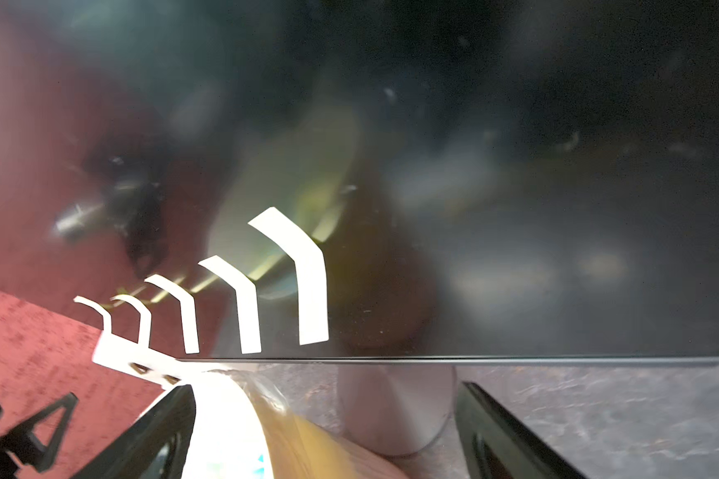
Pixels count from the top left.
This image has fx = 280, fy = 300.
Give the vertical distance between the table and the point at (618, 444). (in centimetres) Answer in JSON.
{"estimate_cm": 0.0}
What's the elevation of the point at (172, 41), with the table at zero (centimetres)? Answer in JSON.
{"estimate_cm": 45.0}
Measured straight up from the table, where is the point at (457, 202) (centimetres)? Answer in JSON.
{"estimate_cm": 35.6}
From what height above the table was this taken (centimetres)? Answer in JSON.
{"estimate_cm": 44.3}
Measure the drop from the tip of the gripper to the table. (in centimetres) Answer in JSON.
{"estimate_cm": 35.7}
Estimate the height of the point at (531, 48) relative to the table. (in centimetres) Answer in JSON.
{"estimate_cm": 39.7}
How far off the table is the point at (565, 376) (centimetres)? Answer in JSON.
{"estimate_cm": 0.0}
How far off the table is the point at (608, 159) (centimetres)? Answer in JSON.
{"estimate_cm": 35.4}
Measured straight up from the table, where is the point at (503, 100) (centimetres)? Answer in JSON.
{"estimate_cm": 38.8}
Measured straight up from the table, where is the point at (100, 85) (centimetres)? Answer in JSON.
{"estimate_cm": 45.8}
